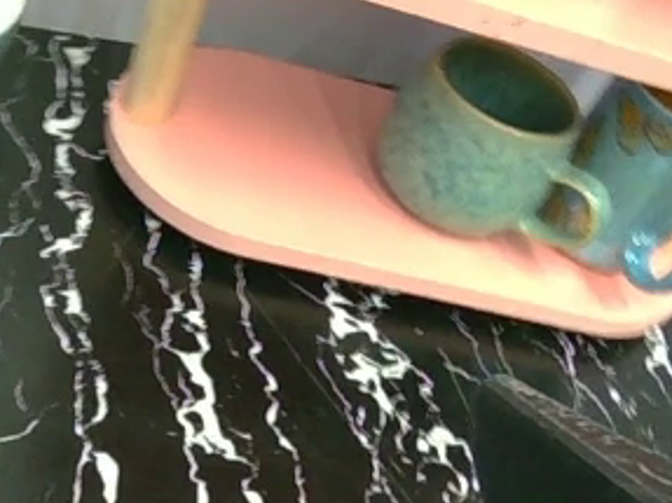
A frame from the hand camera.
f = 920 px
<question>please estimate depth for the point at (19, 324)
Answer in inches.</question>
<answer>Roughly 17.2 in</answer>
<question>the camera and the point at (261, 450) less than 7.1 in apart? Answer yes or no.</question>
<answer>No</answer>
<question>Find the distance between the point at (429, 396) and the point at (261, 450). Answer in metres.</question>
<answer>Roughly 0.112 m</answer>
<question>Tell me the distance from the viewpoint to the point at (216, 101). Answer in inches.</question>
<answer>Roughly 22.5 in</answer>
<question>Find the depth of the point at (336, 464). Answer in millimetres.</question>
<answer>Roughly 454 mm</answer>
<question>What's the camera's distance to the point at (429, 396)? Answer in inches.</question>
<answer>Roughly 20.1 in</answer>
